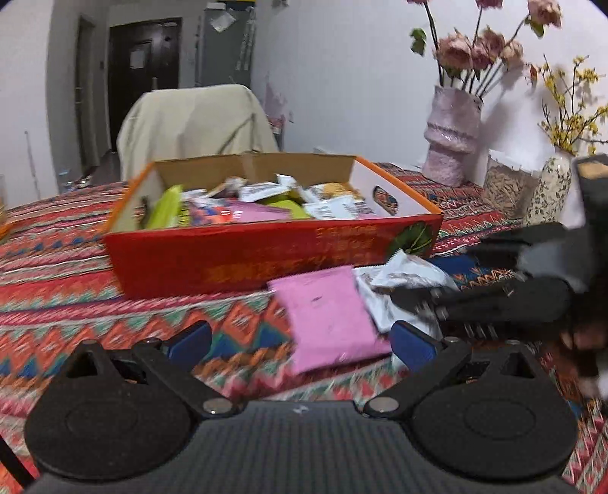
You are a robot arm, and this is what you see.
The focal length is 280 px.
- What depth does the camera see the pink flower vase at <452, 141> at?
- 53.5 cm
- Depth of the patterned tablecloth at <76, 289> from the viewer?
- 22.0 cm
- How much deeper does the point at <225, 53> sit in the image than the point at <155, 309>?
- 199.1 cm
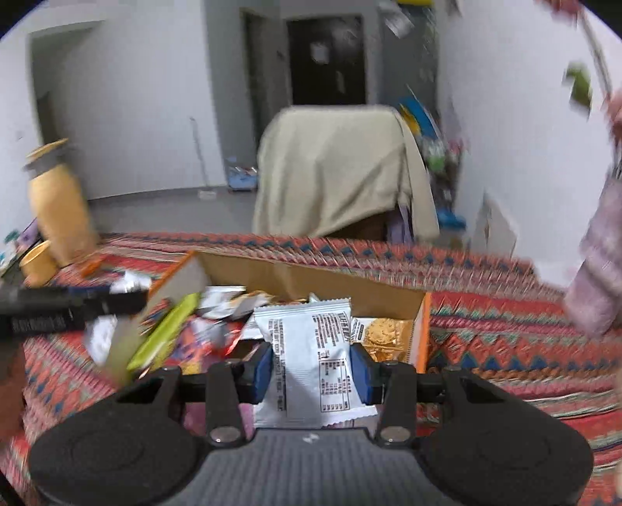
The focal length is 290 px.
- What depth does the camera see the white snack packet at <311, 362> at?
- 12.9 cm
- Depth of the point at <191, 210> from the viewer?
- 245.7 cm
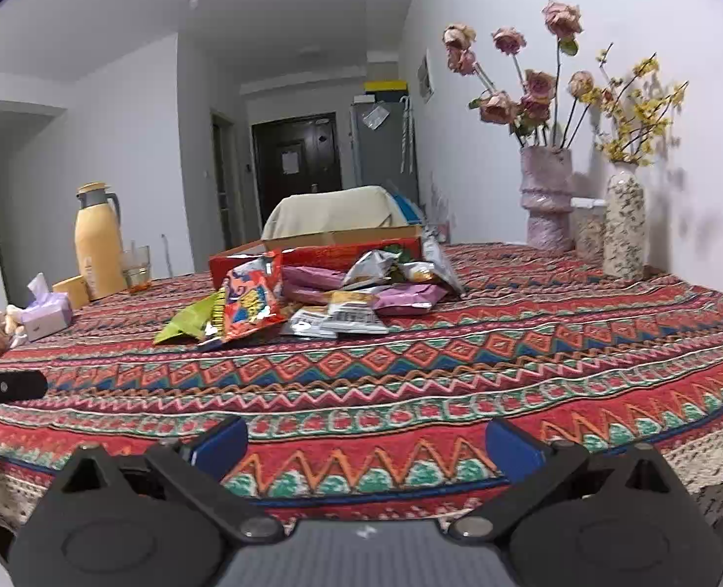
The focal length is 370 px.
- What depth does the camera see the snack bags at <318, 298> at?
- 43.1 cm
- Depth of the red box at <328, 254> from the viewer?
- 50.4 cm
